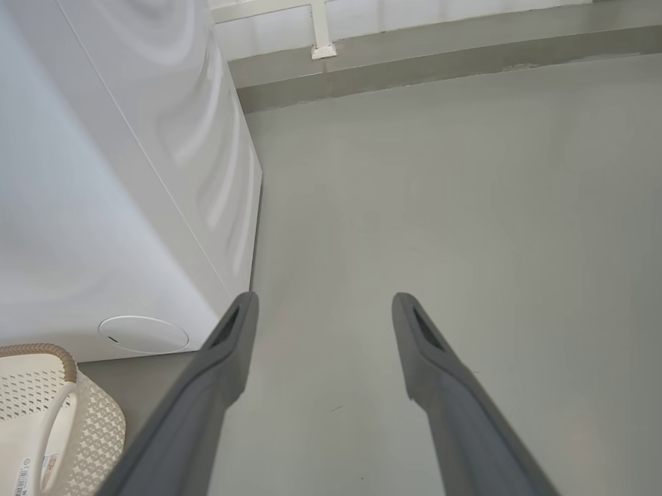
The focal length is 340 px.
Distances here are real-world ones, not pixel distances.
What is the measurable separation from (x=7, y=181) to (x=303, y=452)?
39.6 centimetres

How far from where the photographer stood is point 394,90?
1001 millimetres

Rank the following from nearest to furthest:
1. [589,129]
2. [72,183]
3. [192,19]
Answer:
[72,183] < [192,19] < [589,129]

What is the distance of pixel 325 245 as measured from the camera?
622 millimetres

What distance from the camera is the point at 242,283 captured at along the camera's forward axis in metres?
0.520

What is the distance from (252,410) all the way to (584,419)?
0.402 metres

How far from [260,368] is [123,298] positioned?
0.205m

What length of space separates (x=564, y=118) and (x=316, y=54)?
2.245ft

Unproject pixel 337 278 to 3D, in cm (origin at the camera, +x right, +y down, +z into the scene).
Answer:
(0.9, 5.2, 56.5)

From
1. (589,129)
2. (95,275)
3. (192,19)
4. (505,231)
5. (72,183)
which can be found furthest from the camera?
(589,129)

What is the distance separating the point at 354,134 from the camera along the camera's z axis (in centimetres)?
87.1

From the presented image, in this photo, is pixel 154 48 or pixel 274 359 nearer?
pixel 154 48

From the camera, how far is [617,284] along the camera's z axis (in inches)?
19.55

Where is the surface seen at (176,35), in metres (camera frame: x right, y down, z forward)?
(-0.181, -0.248, 0.401)

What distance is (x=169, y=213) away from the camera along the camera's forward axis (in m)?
0.325

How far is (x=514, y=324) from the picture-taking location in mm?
474

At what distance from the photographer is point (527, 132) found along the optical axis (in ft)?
2.562

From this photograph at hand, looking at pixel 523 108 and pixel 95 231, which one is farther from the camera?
pixel 523 108

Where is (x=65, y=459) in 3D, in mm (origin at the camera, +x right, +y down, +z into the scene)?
(-258, 205, 293)

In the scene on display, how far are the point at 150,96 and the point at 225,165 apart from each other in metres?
0.202

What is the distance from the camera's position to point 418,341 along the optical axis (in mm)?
90

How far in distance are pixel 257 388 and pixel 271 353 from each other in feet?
0.173

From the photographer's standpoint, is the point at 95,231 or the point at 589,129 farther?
the point at 589,129
